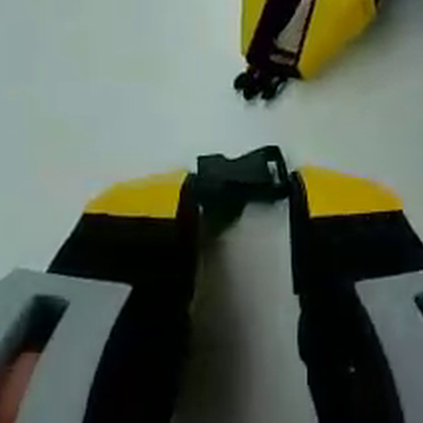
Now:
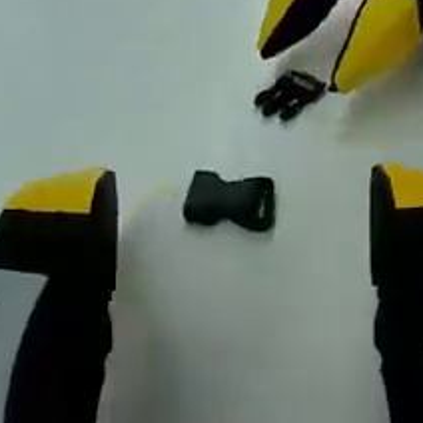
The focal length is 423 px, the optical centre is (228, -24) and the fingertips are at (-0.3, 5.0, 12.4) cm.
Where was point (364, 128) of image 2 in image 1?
[340, 94]
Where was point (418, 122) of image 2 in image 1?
[388, 83]
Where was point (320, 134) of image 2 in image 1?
[303, 106]
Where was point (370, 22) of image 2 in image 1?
[328, 3]
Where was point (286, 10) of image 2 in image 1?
[262, 9]
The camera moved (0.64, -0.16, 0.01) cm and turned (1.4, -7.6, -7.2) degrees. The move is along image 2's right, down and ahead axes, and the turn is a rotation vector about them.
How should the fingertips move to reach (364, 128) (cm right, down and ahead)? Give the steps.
In image 1: (340, 94)
Lens distortion: too large to triangulate
Depth ≈ 16.8 cm
Right of the camera ≈ 5.8 cm
Down from the camera ≈ 6.6 cm
Offset = (right, down, depth) − fingertips = (5.8, 6.6, 16.8) − (-0.3, 5.0, 12.4) = (6.1, 1.6, 4.4) cm
Between the fingers? no
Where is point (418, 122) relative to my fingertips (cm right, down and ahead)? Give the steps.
In image 1: (388, 83)
Lens distortion: too large to triangulate
Depth ≈ 16.6 cm
Right of the camera ≈ 8.4 cm
Down from the camera ≈ 6.5 cm
Offset = (right, down, depth) − fingertips = (8.4, 6.5, 16.6) − (-0.3, 5.0, 12.4) = (8.7, 1.5, 4.2) cm
Between the fingers? no
